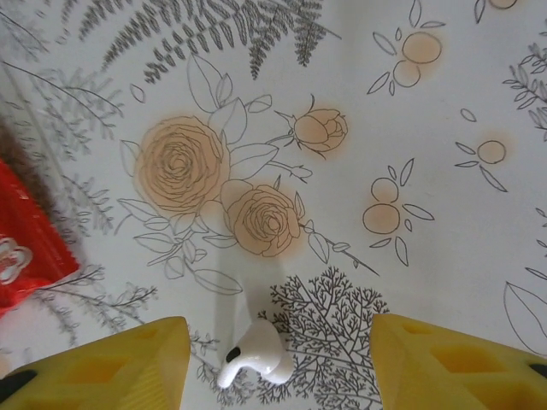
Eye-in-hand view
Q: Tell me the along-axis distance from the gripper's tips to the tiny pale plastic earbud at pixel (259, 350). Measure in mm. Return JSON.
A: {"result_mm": 12}
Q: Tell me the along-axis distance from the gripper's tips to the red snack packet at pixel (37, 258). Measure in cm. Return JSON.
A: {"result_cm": 4.2}
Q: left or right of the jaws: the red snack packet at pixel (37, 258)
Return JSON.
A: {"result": "left"}
